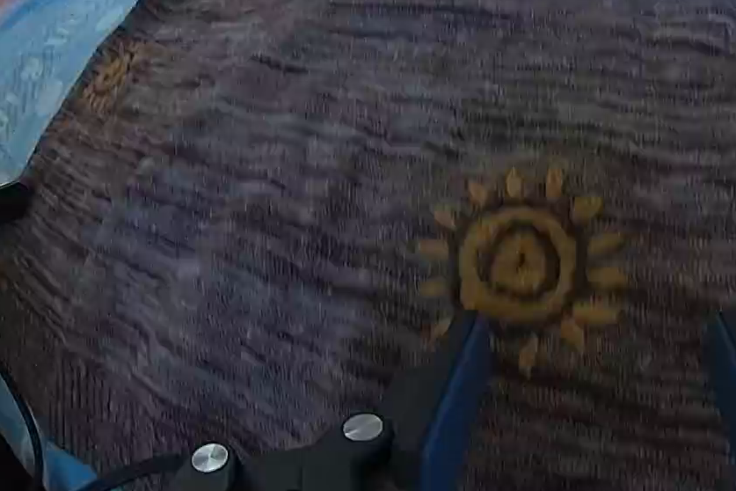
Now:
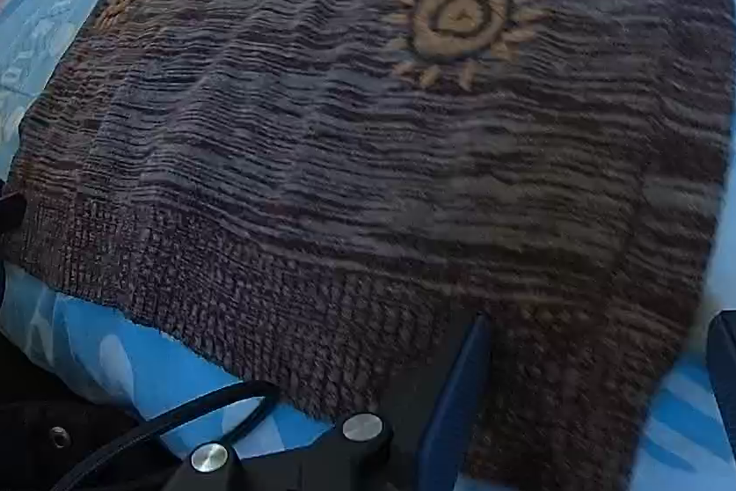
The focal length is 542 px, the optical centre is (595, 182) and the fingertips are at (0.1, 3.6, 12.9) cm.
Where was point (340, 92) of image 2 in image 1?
[368, 347]
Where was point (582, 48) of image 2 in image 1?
[672, 337]
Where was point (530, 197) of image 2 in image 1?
out of view
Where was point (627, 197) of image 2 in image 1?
out of view
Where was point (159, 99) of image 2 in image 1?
[148, 256]
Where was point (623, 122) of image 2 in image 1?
[714, 444]
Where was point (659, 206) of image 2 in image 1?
out of view
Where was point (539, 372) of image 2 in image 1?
out of view
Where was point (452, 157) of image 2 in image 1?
[511, 466]
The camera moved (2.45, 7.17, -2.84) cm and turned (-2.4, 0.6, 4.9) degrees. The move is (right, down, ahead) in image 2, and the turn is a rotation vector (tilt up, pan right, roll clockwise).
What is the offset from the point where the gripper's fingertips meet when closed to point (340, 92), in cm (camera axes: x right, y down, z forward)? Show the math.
Same point in image 1: (368, 347)
Lens distortion: too large to triangulate
Depth ≈ 16.0 cm
Right of the camera ≈ -8.2 cm
Down from the camera ≈ -2.9 cm
From the fingertips = (right, down, depth) - fingertips = (-8.2, -2.9, 16.0) - (0.1, 3.6, 12.9) = (-8.3, -6.5, 3.1) cm
Would closing now pinch that exact spot? no
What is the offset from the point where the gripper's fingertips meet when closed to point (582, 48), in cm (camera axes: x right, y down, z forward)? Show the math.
Same point in image 1: (672, 337)
Lens distortion: small
Without the rotation = (672, 337) rotated by (2.4, -0.6, -4.9) degrees = (677, 306)
Parallax in y = 306 - 48 = 258 px
Pixels from centre = 306 - 182 = 124 px
Depth = (focal length × move down - pixels from centre × move ahead) / parallax = (542 × 7.17 - 124 × (-2.84)) / 258 = (3886.14 - (-352.16)) / 258 = 4238.3 / 258 = 16.4 cm
Right of the camera = (x - centre x) × depth / focal length = (582 - 595) × 16.4 / 542 = -0.4 cm
Down from the camera = (y - centre y) × depth / focal length = (48 - 182) × 16.4 / 542 = -4.1 cm
From the fingertips = (right, down, depth) - fingertips = (-0.4, -4.1, 16.4) - (0.1, 3.6, 12.9) = (-0.5, -7.7, 3.5) cm
Would closing now pinch that exact spot? no
